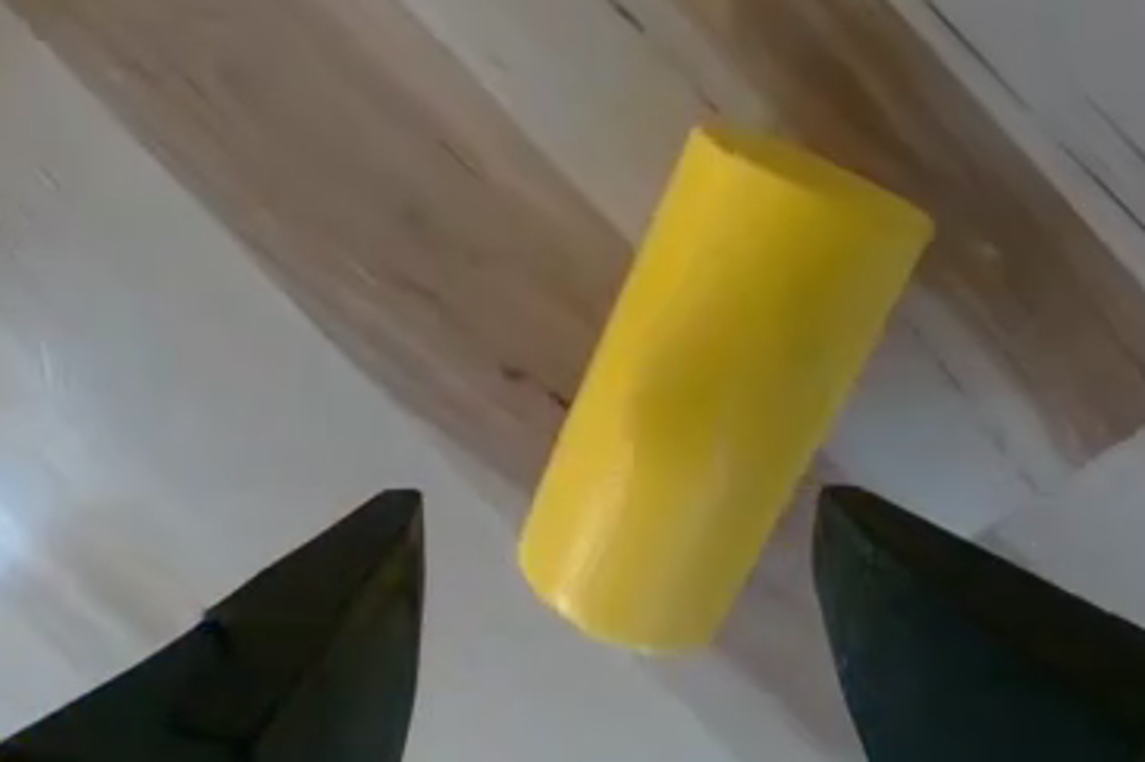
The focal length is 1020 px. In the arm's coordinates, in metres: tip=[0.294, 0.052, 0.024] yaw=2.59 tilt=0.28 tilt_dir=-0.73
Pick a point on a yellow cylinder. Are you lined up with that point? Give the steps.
Yellow cylinder: pixel (723, 387)
Spot straight below the gripper: (652, 499)
Error right in the image ≈ 0.008 m
Error up in the image ≈ 0.014 m
Image right, in the arm's axes = (cos(yaw), sin(yaw)) = (cos(2.59), sin(2.59)) = (-0.852, 0.524)
Image up, in the arm's axes = (-sin(yaw), cos(yaw)) = (-0.524, -0.852)
Move = error right · image right + error up · image up = 0.008 · (-0.852, 0.524) + 0.014 · (-0.524, -0.852) = (-0.014, -0.008) m
Target = tip + move = (0.294, 0.052) + (-0.014, -0.008) = (0.280, 0.044) m
Length of the move = √((-0.014)² + (-0.008)²) = 0.016 m
Lined up (within 0.02 m)? 0.016 < 0.02, so yes
